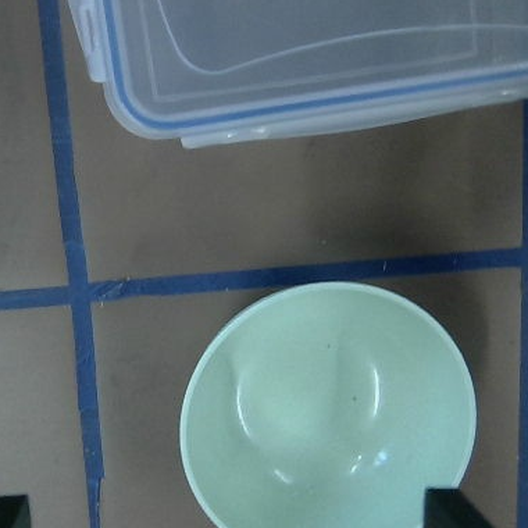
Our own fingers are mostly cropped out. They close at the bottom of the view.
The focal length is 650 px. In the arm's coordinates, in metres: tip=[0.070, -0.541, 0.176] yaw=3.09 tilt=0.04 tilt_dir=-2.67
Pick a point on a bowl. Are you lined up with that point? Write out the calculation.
Bowl: pixel (328, 410)
Where the gripper would land: (191, 372)
Gap right in the image ~ 0.075 m
Gap up in the image ~ -0.034 m
Image right, in the arm's axes = (cos(yaw), sin(yaw)) = (cos(3.09), sin(3.09)) = (-0.999, 0.052)
Image up, in the arm's axes = (-sin(yaw), cos(yaw)) = (-0.052, -0.999)
Move = gap right * image right + gap up * image up = 0.075 * (-0.999, 0.052) + (-0.034) * (-0.052, -0.999) = (-0.073, 0.038) m
Goal = tip + move = (0.070, -0.541) + (-0.073, 0.038) = (-0.003, -0.503) m
Distance to move = sqrt((-0.073)**2 + 0.038**2) = 0.082 m
Lined up (within 0.02 m)? 0.082 >= 0.02, so no
